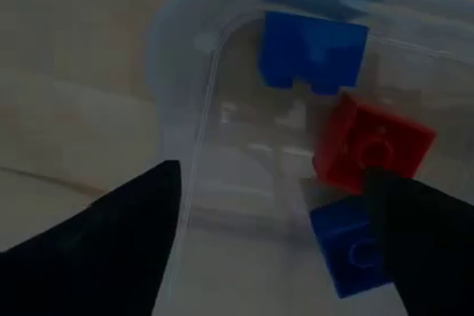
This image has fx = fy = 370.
Prompt: Which way should the blue block @ <312, 51> slide to get closer to the centre of the photo, right or left?
Response: left

Prompt: Would the small red block @ <371, 138> mostly fit inside a crop of the image's right half?
Response: yes

